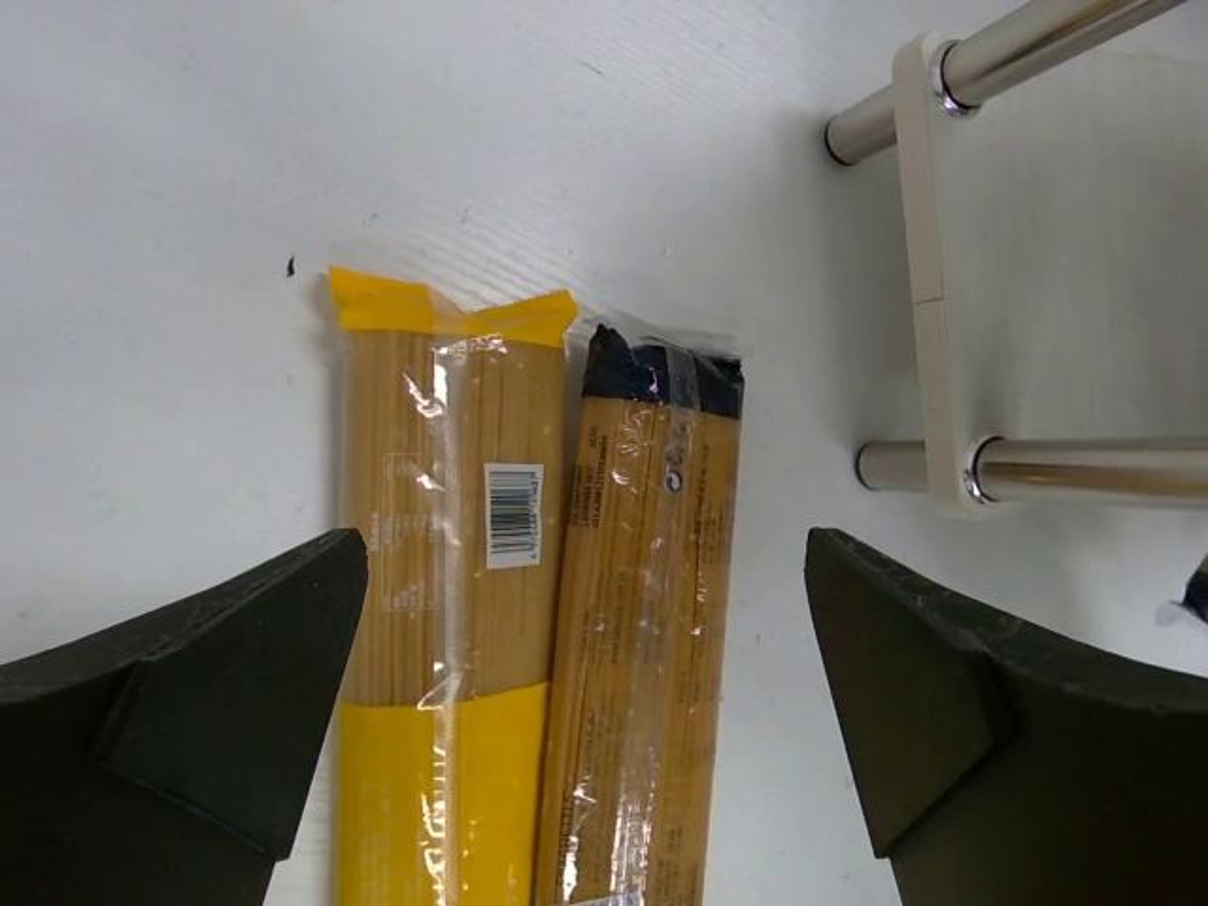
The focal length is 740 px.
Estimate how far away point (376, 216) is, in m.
0.27
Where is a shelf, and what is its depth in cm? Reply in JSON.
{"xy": [1114, 265], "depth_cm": 33.3}
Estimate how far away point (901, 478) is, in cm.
34.1
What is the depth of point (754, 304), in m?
0.34
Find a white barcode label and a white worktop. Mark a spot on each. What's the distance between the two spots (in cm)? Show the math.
White barcode label: at (510, 514), depth ~ 27.0 cm
White worktop: at (189, 170), depth ~ 24.9 cm
Offset in the image plane ~ 15.9 cm
Depth offset = 27.0 - 24.9 = 2.1 cm
Total distance = sqrt(offset in the image plane**2 + depth offset**2) = sqrt(15.9**2 + 2.1**2) = 16.0 cm
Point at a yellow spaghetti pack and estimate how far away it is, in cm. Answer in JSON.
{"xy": [444, 661], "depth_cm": 25.5}
